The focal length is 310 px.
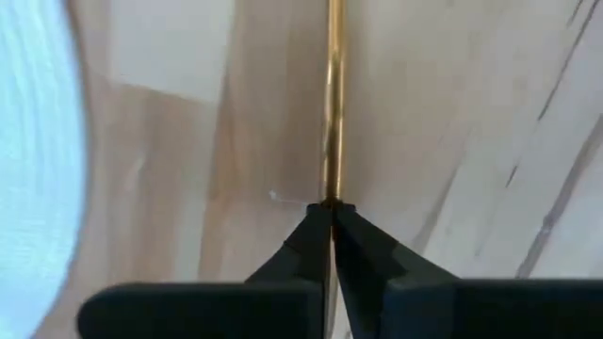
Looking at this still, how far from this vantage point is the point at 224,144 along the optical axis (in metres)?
0.11

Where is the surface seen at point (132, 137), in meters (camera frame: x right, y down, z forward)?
(-0.061, -0.012, 0.110)

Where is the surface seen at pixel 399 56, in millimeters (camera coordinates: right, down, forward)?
(32, -37, 99)

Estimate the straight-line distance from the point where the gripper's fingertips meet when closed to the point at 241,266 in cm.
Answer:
4.3

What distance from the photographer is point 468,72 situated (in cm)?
9.9

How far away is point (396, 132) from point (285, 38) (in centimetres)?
4.9

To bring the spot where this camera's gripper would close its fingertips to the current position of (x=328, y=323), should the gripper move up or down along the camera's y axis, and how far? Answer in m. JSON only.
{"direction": "down", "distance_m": 0.045}

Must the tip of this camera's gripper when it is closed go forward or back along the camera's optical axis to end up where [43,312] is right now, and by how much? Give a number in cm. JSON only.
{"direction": "forward", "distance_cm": 2.6}

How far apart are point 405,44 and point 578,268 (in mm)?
110

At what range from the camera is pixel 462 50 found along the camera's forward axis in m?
0.10

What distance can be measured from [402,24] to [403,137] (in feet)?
0.12

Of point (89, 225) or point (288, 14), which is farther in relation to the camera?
point (89, 225)

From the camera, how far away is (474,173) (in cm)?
10.9

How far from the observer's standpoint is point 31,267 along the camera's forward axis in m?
0.13

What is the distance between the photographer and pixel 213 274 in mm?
126

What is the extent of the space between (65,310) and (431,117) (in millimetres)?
173

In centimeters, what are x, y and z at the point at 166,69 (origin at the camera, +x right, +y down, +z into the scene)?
(-4.5, -3.4, 10.3)

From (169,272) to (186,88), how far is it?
76 millimetres

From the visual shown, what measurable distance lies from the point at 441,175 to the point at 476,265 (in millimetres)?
41

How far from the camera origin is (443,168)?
10.9 cm

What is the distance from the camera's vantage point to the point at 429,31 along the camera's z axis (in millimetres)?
96

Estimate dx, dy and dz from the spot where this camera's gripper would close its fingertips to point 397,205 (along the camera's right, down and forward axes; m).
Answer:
(0.025, -0.005, 0.004)

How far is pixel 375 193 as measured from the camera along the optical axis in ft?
0.37

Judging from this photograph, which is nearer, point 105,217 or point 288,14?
point 288,14
